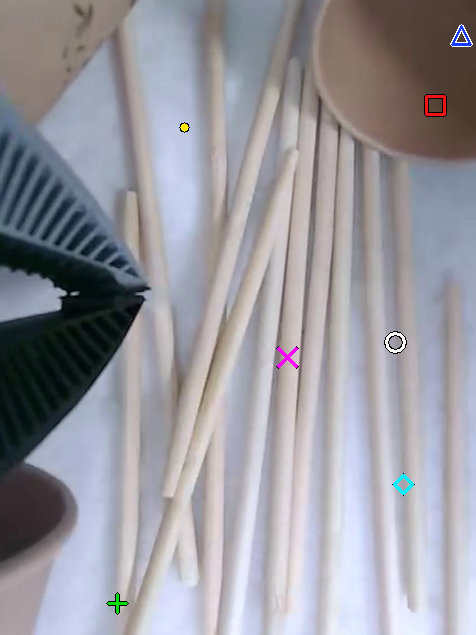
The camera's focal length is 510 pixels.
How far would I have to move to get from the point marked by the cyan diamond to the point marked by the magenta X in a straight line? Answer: 50 mm.
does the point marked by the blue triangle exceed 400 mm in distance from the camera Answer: No.
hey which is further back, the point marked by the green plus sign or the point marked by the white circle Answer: The point marked by the white circle.
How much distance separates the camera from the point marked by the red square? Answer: 157 mm.
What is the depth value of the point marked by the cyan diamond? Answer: 149 mm.
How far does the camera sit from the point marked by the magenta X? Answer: 146 mm.
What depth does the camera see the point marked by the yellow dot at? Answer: 151 mm.
